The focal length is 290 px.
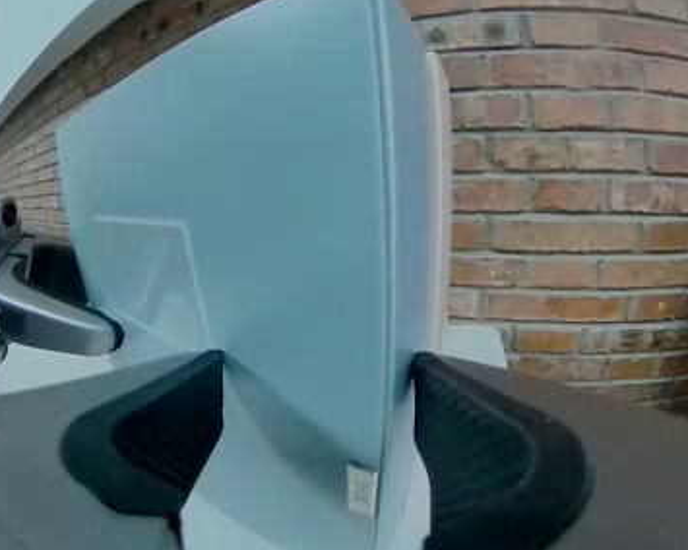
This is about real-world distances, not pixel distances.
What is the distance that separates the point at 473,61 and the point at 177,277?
17.61 inches

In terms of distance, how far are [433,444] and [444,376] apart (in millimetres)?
24

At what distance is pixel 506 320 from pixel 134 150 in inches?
20.44

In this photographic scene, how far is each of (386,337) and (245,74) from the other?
7.2 centimetres

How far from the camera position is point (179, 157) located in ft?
0.244

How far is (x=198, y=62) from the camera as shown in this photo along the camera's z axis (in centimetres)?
6.0

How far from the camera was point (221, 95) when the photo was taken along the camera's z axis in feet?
0.201

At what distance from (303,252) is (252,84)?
43 mm

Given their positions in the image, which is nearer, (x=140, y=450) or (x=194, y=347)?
(x=140, y=450)

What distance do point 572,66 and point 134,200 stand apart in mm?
509

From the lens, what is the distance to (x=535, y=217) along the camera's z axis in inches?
15.15

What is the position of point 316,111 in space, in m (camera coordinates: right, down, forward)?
(-0.005, -0.035, 0.055)

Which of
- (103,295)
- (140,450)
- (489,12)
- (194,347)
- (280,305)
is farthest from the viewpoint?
(489,12)

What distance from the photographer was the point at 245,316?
0.285 feet

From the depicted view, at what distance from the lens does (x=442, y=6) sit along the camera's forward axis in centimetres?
30.2

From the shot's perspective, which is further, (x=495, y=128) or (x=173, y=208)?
(x=495, y=128)

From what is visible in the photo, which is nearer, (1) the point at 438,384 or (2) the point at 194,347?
(1) the point at 438,384

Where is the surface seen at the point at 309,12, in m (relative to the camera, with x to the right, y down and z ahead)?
(-0.007, -0.056, 0.047)

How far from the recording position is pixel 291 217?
68 millimetres

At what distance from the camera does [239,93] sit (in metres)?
0.059

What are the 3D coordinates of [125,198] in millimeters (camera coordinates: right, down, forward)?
(-84, -26, 92)

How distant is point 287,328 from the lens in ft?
0.266

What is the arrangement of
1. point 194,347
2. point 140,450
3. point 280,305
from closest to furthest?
point 140,450 → point 280,305 → point 194,347
